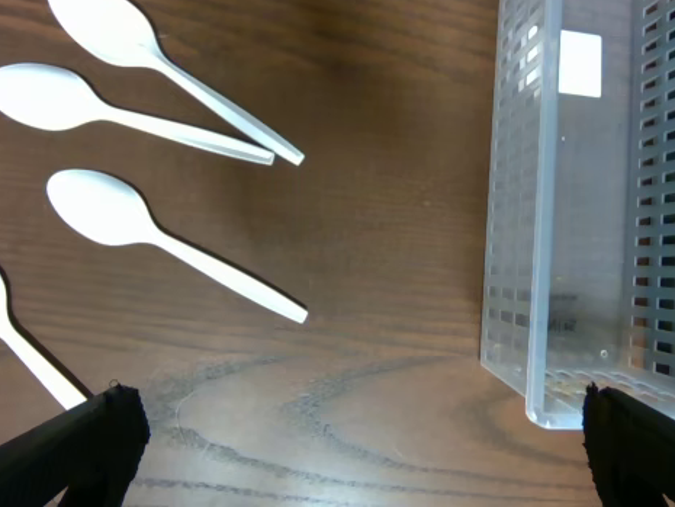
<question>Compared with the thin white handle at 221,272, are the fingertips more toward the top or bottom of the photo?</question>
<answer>bottom</answer>
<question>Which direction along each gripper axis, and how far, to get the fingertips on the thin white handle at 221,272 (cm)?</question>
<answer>left: 8.3, down: 6.6, forward: 17.6</answer>
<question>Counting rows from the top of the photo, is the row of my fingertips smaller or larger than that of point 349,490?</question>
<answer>smaller</answer>
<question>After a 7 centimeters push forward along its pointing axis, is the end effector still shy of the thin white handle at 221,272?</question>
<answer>yes</answer>
